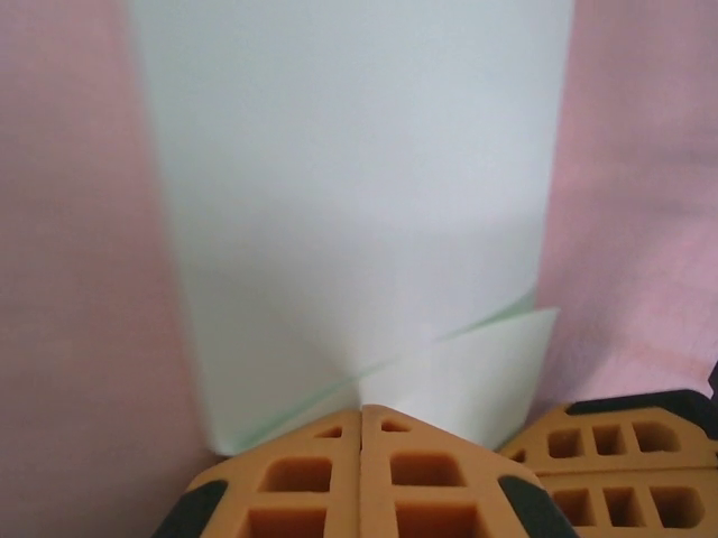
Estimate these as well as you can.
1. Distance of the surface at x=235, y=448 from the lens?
~3.0 in
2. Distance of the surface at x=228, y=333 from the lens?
~2.8 in
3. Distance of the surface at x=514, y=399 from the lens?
~5.6 in
